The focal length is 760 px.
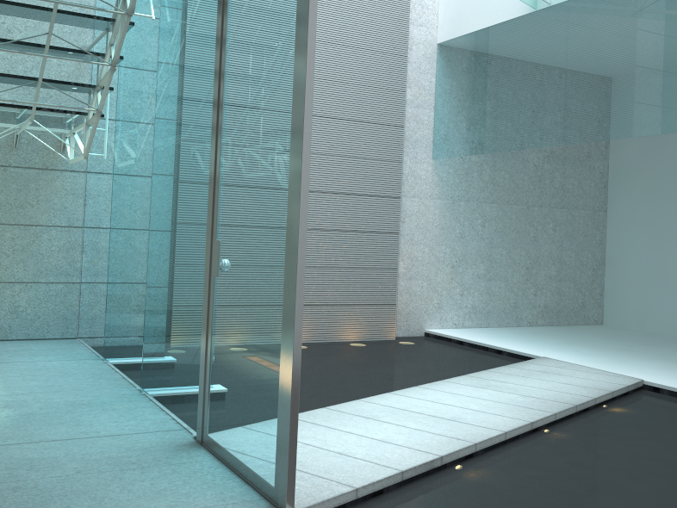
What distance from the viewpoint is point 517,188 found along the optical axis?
7.52 m

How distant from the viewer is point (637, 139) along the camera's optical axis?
25.5 feet

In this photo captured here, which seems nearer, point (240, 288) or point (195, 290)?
point (240, 288)

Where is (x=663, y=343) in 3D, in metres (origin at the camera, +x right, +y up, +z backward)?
(2.88, -0.79, -6.78)

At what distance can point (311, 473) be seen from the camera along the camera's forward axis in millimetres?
2745

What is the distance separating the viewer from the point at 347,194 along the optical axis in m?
6.41

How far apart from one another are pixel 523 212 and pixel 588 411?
3636mm

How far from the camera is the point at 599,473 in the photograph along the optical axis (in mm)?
3096

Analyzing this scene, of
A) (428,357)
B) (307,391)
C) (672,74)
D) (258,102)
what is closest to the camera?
(258,102)

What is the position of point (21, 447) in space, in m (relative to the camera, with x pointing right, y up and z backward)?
(-1.19, -0.72, -2.91)

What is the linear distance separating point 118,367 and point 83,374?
19 centimetres

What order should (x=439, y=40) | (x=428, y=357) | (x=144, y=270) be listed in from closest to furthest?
(x=144, y=270) → (x=428, y=357) → (x=439, y=40)

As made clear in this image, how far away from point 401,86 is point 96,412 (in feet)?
13.6

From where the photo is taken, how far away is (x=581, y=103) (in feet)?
17.8

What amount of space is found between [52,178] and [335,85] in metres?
2.36

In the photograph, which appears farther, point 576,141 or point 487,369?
point 576,141

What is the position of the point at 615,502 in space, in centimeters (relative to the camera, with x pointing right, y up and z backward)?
(98, -88, -276)

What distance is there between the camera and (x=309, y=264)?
6.26m

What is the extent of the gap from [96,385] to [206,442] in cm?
129

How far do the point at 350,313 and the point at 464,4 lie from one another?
2.89 m

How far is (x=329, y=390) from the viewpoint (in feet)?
14.6

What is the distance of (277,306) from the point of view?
8.04 feet

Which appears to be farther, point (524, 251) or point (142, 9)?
point (524, 251)
